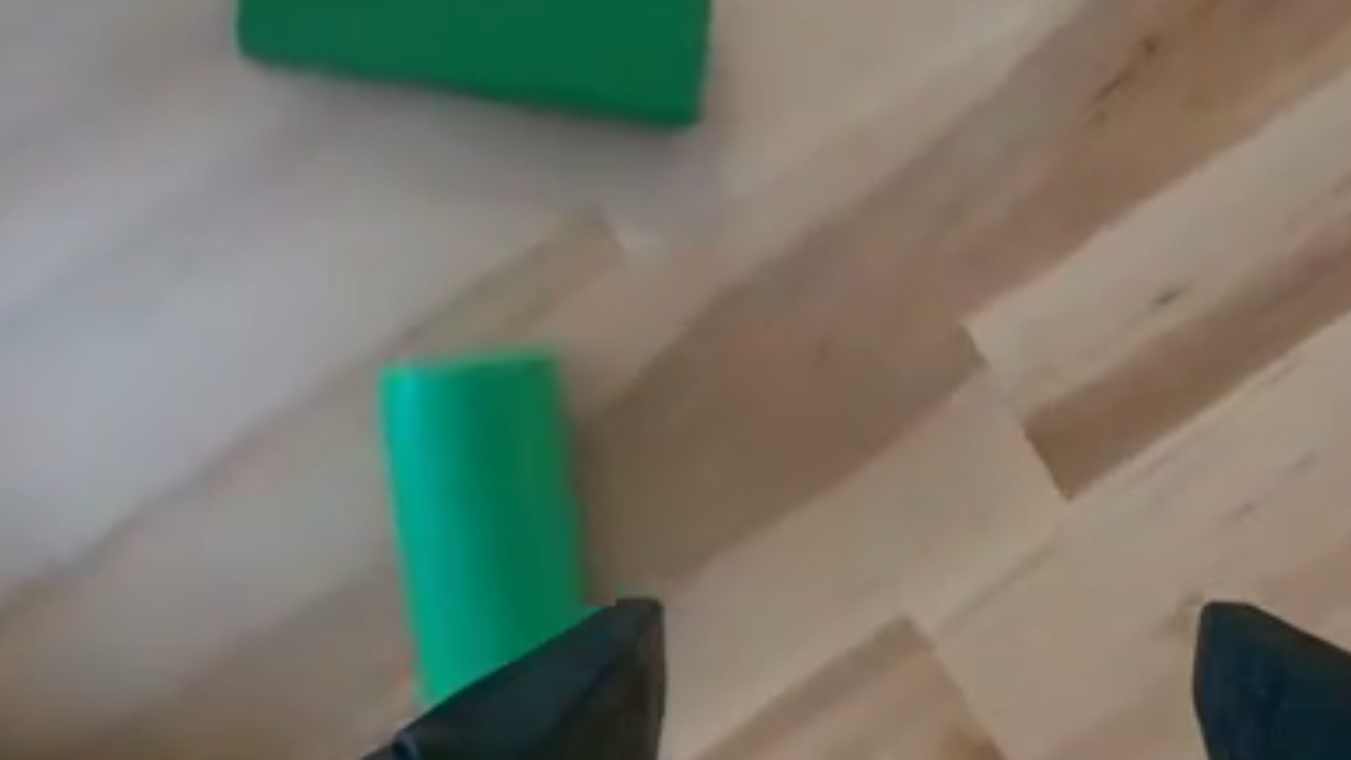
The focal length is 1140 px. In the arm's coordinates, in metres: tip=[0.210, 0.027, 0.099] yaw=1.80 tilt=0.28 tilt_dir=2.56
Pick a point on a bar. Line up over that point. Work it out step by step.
Bar: at (470, 15)
Going straight down, the gripper lands at: (778, 470)
Offset right in the image ≈ -0.052 m
Offset up in the image ≈ 0.080 m
Image right, in the arm's axes = (cos(yaw), sin(yaw)) = (cos(1.80), sin(1.80)) = (-0.227, 0.974)
Image up, in the arm's axes = (-sin(yaw), cos(yaw)) = (-0.974, -0.227)
Move = offset right · image right + offset up · image up = -0.052 · (-0.227, 0.974) + 0.080 · (-0.974, -0.227) = (-0.066, -0.069) m
Goal = tip + move = (0.210, 0.027) + (-0.066, -0.069) = (0.144, -0.042) m
Length of the move = √((-0.066)² + (-0.069)²) = 0.095 m
Lined up before the move (within 0.02 m)? 0.095 ≥ 0.02, so no
